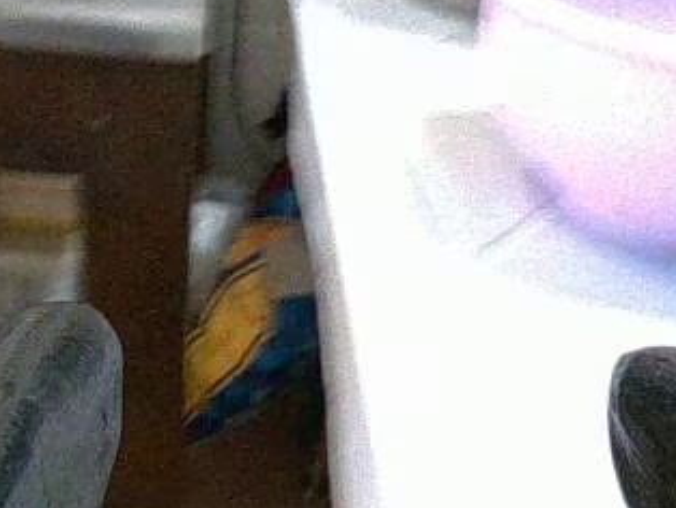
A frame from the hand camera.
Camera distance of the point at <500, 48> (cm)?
26.2
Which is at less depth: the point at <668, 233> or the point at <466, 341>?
point at <466, 341>
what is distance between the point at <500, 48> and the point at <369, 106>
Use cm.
8.7
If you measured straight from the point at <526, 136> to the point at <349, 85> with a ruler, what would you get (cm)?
10.7
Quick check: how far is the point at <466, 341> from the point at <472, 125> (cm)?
14.1
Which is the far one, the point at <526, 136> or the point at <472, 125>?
point at <472, 125>
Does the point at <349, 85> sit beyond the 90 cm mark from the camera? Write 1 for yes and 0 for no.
0
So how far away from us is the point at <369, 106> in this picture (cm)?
34.1
